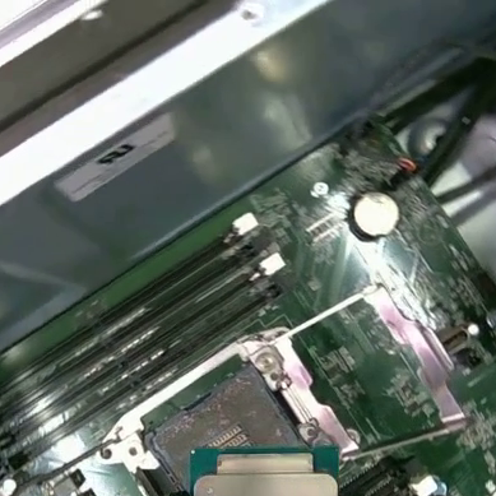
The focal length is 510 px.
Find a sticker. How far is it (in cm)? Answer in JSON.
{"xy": [156, 134], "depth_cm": 11.8}
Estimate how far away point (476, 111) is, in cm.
24.3
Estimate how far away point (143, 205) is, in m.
0.162
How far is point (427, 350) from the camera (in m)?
0.187
